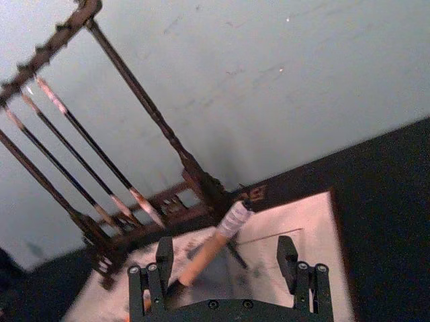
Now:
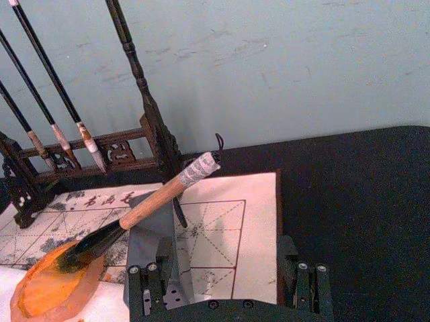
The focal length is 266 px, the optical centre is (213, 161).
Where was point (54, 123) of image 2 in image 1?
[112, 193]
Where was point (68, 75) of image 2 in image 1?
[118, 147]
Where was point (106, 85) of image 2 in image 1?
[150, 147]
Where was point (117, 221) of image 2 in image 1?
[177, 277]
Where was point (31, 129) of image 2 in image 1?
[96, 203]
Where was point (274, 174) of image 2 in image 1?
[327, 193]
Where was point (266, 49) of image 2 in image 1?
[283, 73]
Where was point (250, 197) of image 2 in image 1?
[307, 224]
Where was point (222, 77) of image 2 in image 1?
[249, 111]
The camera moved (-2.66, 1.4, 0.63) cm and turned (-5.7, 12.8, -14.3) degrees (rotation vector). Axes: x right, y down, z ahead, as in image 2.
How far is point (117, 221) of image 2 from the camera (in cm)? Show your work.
Match in image 1: (177, 277)
Lens distortion: small
Corrected for the turn = (177, 277) rotated by (5.7, -12.8, 14.3) degrees = (91, 233)
Shift in x = 91 − 117 = -26 px
Pixels from centre = 91 − 213 = -122 px
Depth = (focal length × move right − pixels from centre × move ahead) / shift = (266 × (-2.66) − (-122) × 0.63) / (-26) = (-707.56 − (-76.86)) / (-26) = -630.7 / (-26) = 24.3 cm
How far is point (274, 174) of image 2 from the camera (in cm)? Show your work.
Match in image 1: (327, 193)
Lens distortion: small
Corrected for the turn = (327, 193) rotated by (5.7, -12.8, 14.3) degrees = (254, 183)
Shift in x = 254 − 274 = -20 px
Pixels from centre = 254 − 213 = 41 px
Depth = (focal length × move right − pixels from centre × move ahead) / shift = (266 × (-2.66) − 41 × 0.63) / (-20) = (-707.56 − 25.83) / (-20) = -733.39 / (-20) = 36.7 cm
